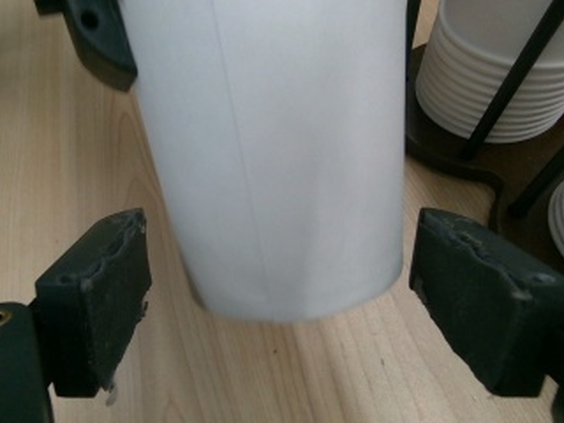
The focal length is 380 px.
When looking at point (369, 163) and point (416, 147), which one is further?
point (416, 147)

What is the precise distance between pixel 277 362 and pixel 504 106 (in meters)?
0.15

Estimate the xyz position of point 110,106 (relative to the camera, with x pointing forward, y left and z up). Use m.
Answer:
(0.260, 0.121, 0.074)

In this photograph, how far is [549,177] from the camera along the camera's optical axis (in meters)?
0.17

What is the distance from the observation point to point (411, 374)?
0.17m

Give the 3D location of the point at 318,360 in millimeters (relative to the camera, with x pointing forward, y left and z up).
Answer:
(172, -16, -66)

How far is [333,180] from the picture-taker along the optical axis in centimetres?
9.0

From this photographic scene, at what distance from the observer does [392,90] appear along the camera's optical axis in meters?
0.09

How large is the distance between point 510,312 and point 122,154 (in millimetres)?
227

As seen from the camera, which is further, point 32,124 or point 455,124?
point 32,124

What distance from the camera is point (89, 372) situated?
67 millimetres

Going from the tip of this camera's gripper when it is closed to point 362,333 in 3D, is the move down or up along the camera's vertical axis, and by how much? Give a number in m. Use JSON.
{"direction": "down", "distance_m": 0.049}

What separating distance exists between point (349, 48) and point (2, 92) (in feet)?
1.00

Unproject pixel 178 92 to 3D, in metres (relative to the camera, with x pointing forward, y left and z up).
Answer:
(0.085, 0.023, 0.027)

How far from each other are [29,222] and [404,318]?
0.21 metres

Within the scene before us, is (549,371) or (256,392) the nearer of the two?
(549,371)

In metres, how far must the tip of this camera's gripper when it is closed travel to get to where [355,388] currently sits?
0.09

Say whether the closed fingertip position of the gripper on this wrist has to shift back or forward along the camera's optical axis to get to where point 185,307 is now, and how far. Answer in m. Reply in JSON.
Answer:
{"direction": "forward", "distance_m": 0.074}

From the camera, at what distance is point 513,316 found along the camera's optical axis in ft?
0.22

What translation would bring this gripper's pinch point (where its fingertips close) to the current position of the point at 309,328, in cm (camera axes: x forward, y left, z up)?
(6.6, -1.3, -4.8)

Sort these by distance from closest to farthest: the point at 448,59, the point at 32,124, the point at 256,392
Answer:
the point at 256,392 → the point at 448,59 → the point at 32,124

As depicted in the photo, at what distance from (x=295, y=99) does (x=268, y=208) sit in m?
0.03

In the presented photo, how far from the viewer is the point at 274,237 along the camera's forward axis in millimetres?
93

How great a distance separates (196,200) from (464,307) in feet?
0.21

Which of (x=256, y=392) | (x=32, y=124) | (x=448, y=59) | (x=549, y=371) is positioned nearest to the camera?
(x=549, y=371)

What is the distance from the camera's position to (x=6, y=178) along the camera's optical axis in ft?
0.76

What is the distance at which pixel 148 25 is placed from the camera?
0.08 metres
